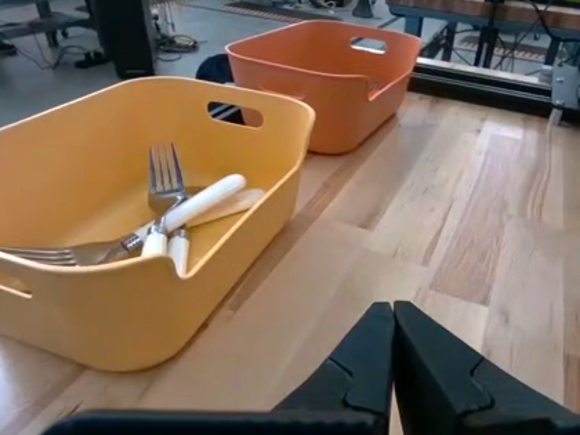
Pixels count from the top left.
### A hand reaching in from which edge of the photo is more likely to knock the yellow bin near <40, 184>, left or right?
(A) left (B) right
A

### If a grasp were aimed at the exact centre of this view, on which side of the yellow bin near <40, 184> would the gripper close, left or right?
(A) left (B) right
B

